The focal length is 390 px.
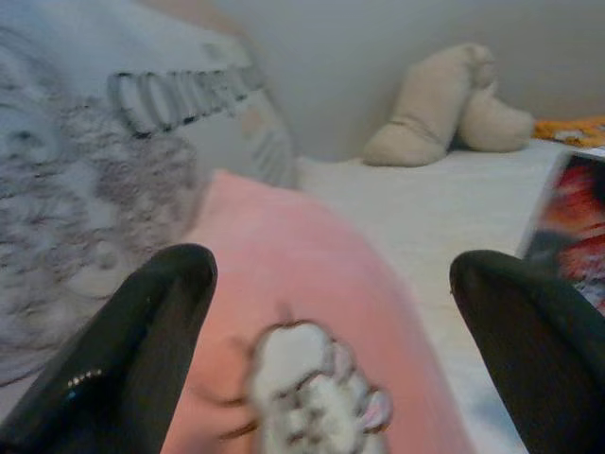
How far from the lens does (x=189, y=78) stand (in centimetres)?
49.6

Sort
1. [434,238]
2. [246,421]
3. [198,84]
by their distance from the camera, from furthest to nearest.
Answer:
[434,238], [198,84], [246,421]

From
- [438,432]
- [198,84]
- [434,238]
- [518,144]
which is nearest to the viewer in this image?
[438,432]

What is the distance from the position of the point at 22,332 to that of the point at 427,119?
1097mm

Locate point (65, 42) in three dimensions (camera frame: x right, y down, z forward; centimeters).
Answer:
(-18.3, -14.2, 29.3)

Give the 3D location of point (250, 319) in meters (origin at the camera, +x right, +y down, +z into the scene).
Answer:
(-0.027, 0.045, 0.190)

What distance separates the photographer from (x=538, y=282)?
75mm

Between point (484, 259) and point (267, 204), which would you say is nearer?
point (484, 259)

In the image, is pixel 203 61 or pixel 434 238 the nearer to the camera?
pixel 203 61

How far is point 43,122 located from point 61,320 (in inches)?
5.12

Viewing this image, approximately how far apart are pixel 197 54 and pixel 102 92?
281 mm

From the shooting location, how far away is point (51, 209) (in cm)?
23.4

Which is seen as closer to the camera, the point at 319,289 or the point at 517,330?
the point at 517,330

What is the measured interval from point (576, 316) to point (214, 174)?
431mm

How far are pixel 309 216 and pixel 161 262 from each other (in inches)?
10.29

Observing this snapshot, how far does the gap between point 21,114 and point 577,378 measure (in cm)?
29.3

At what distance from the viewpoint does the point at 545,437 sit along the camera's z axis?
6.9 centimetres

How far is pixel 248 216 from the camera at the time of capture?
319 millimetres

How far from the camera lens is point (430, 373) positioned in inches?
9.72

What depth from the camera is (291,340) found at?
0.19 metres

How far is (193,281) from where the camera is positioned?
8.8 centimetres

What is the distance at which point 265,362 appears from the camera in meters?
0.17

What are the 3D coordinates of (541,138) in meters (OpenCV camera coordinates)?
(0.745, -0.281, 1.212)
